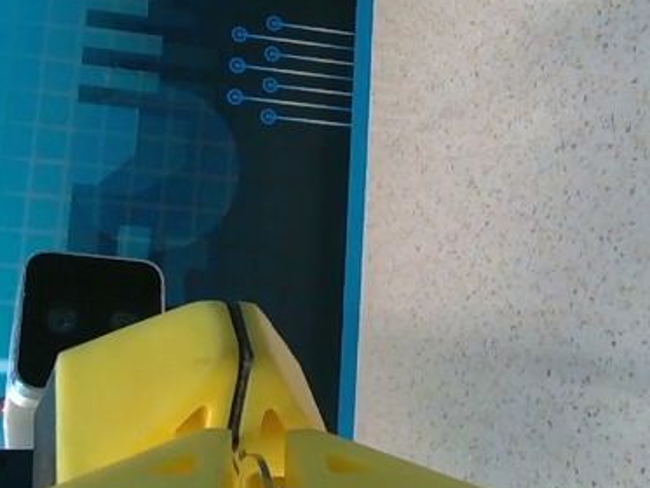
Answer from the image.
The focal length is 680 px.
<question>What's the depth to the point at (331, 183)? I need it in millimeters. Answer in a sentence.</question>
<answer>The depth is 776 mm.</answer>
<question>What's the depth to the point at (44, 452)? I need it in millimeters. Answer in a sentence.</question>
<answer>The depth is 122 mm.</answer>
<question>What's the depth to the point at (225, 399)? I need it in millimeters. Answer in a sentence.</question>
<answer>The depth is 105 mm.</answer>
<question>What's the depth to the point at (86, 162)? I need it in millimeters. Answer in a sentence.</question>
<answer>The depth is 698 mm.</answer>
<question>What's the depth to the point at (147, 166)? I need it in millimeters. Answer in a sentence.</question>
<answer>The depth is 717 mm.</answer>
<question>What's the depth to the point at (586, 272)? I need it in millimeters. Answer in a sentence.</question>
<answer>The depth is 368 mm.</answer>
<question>How far back from the lens is the point at (433, 180)? I need it in millimeters. Answer in a sentence.</question>
<answer>Its depth is about 550 mm.</answer>
<question>So how far is the point at (86, 162) from the point at (225, 399)? I need it in millimeters. Tell me briefly.</question>
<answer>~648 mm</answer>
